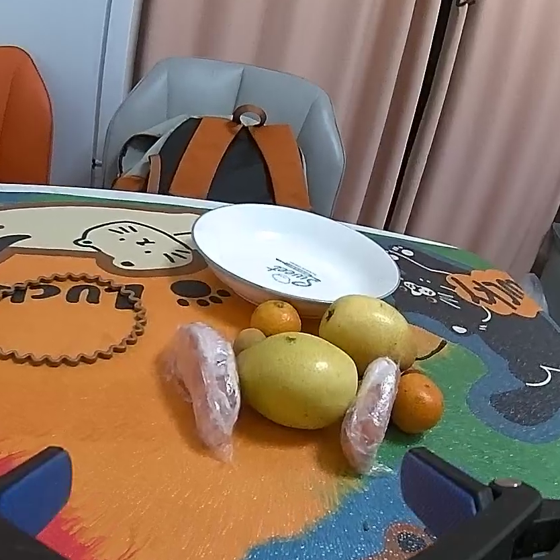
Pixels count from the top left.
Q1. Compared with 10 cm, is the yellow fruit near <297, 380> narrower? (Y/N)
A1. Y

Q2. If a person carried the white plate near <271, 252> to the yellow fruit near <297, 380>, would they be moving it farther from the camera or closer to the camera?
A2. Closer

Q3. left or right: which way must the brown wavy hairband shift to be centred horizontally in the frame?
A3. Right

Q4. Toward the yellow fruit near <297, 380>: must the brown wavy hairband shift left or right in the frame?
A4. Right

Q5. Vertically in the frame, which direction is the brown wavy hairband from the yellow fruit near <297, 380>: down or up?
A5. Up

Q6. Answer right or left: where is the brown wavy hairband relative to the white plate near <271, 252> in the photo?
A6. Left

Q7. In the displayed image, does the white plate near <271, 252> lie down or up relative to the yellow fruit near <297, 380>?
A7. Up

